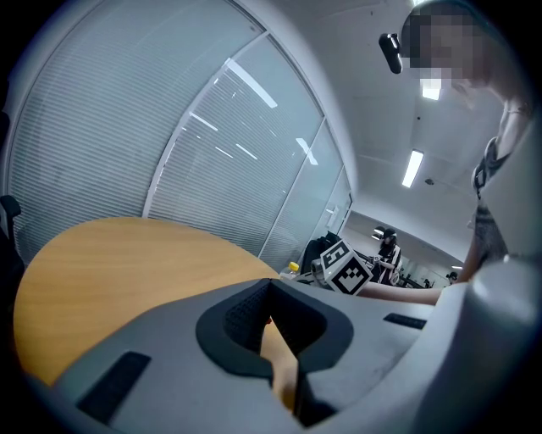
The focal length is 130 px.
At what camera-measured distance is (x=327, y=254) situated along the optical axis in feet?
0.780

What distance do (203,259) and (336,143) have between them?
211.8 centimetres

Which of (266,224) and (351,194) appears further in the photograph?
(351,194)

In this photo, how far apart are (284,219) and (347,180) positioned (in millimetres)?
1989

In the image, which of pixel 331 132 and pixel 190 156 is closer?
pixel 190 156

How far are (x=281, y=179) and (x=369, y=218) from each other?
3643mm

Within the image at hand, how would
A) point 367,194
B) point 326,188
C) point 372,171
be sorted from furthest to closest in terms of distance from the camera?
point 367,194 → point 372,171 → point 326,188

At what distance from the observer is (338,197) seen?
2.420 meters

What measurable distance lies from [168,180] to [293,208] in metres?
1.232

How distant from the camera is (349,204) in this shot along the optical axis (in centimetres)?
332.5

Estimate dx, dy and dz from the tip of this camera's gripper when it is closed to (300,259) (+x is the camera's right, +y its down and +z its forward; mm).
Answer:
(520, 714, 2125)

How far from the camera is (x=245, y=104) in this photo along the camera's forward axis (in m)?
0.702

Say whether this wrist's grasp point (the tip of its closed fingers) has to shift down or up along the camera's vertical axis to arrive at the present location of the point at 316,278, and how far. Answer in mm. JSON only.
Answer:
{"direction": "down", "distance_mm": 70}

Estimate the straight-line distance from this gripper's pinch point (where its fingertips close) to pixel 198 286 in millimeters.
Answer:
400

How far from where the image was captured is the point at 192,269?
1.395 ft

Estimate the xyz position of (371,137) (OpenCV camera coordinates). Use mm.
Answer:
(2170, -1736, 2086)

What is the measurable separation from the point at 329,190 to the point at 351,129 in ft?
4.053

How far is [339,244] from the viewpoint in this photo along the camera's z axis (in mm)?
229

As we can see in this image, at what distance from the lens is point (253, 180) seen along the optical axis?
100.3 cm

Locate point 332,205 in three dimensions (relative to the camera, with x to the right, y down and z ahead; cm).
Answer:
(119.4, -23.8, 235.3)

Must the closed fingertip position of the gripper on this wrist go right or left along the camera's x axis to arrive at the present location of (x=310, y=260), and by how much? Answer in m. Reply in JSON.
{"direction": "right", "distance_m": 0.233}

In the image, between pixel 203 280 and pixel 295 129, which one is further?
pixel 295 129

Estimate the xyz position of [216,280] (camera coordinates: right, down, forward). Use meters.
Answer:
(-0.208, 0.241, 0.436)

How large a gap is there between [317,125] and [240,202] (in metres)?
1.231

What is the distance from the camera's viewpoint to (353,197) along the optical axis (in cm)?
326.1

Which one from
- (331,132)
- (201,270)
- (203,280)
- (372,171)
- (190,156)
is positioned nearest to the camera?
(203,280)

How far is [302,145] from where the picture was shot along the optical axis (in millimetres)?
1212
